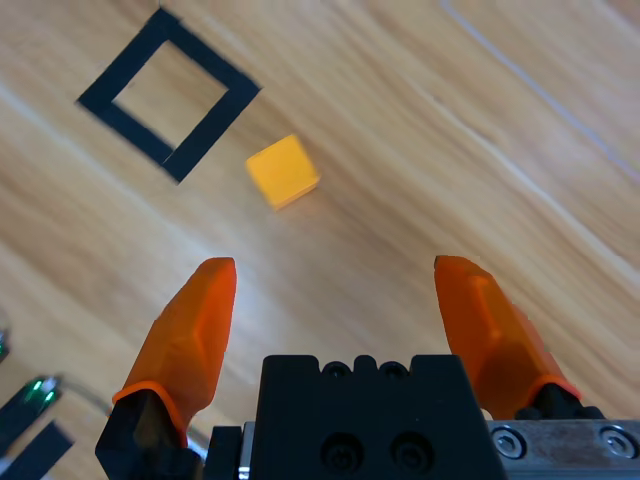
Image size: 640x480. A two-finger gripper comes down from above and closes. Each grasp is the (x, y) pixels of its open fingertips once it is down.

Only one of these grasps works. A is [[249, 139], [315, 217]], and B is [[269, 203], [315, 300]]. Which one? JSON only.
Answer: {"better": "A", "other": "finger_hits_object"}

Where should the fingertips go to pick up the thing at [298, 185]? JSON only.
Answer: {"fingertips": [[248, 198], [317, 158]]}

